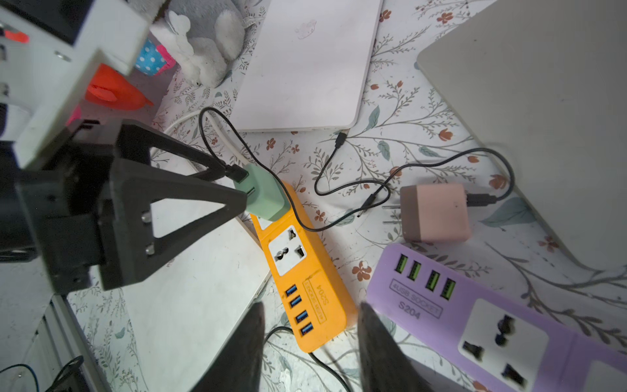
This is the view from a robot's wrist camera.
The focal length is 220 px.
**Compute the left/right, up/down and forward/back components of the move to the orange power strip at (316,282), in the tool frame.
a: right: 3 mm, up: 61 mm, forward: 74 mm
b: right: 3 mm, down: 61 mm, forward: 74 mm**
b

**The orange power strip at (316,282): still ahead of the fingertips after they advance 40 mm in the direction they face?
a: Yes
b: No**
a

